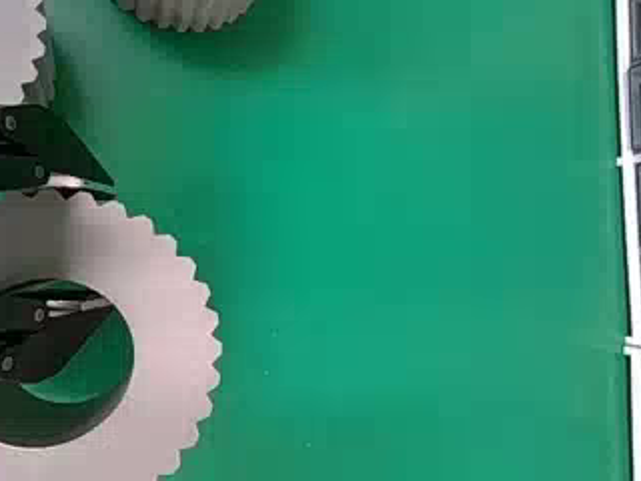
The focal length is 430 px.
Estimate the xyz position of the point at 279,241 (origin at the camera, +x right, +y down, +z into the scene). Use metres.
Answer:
(-0.025, 0.001, 0.261)

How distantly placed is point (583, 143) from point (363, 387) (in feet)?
0.935

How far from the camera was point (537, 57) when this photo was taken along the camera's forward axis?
14.19 inches

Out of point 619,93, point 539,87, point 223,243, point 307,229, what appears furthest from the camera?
point 619,93

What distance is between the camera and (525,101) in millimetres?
353

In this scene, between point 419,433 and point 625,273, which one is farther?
point 625,273

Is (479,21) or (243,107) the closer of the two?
(243,107)

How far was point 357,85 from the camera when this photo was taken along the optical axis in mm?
283

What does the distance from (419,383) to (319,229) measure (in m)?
0.130

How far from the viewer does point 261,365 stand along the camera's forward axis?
25.6 centimetres

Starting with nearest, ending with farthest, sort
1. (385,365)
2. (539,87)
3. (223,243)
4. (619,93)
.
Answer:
(223,243)
(385,365)
(539,87)
(619,93)

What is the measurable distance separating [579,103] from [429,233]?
0.651 feet

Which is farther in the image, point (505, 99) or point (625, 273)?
point (625, 273)

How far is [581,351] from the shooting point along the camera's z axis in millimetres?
381

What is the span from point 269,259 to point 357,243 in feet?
0.197

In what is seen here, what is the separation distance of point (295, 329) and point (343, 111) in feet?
0.462

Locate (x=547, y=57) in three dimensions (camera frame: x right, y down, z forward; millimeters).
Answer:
(185, -150, 366)

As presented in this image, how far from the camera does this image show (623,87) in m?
0.396

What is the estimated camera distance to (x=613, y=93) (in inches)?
15.91

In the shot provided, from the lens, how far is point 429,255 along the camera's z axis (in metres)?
0.307

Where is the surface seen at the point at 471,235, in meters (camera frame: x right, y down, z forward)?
(0.110, -0.004, 0.325)

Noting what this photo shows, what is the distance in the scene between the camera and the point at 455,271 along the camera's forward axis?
1.043ft

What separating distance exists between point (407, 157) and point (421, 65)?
0.066 metres
